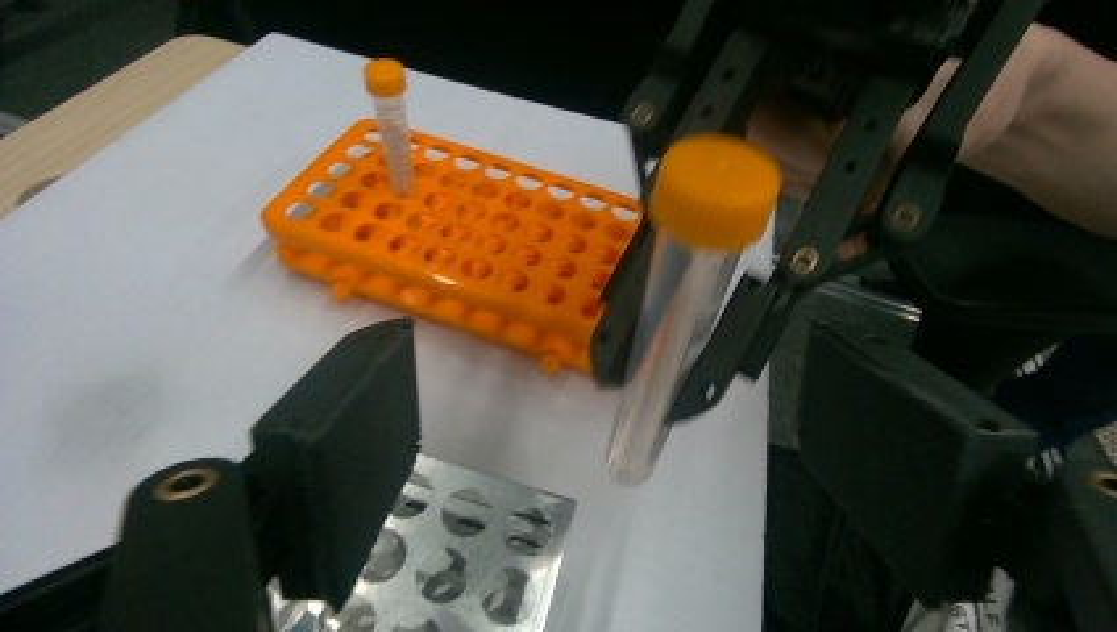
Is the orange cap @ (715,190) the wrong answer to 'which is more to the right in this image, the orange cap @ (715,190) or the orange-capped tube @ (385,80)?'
No.
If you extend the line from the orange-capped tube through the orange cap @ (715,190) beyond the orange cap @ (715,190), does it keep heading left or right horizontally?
Right.
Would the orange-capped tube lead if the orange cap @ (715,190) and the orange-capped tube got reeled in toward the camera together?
No.
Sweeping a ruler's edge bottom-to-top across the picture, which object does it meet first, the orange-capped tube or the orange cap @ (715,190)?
The orange cap.
